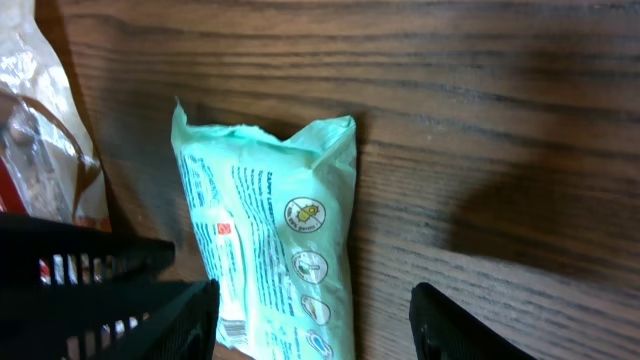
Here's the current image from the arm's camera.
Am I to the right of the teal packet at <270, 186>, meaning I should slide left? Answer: yes
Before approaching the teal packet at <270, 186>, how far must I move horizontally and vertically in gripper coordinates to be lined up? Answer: left by 0.6 inches, then up by 0.9 inches
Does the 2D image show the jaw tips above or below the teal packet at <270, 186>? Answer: below
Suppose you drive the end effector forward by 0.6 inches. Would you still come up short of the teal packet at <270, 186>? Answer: yes
